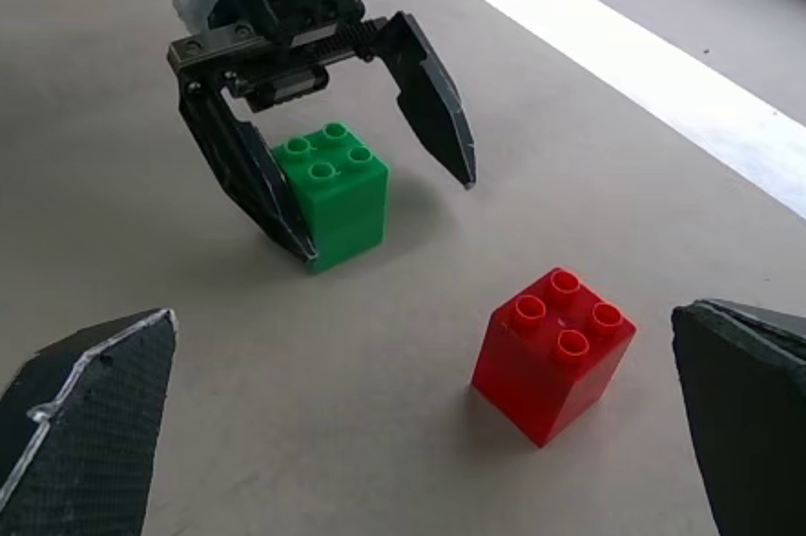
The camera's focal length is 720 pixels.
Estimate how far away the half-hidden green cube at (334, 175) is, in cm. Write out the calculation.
Actual span ≈ 4.4 cm
Edges: (320, 130), (359, 251)
Span in pixels = √((359 − 320)² + (251 − 130)²) = 127 px
Depth = focal length × actual span / span in pixels = 720 × 4.4 / 127 = 24.9 cm
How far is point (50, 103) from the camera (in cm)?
30.5
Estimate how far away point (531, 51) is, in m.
0.353
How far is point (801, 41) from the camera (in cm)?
38.0
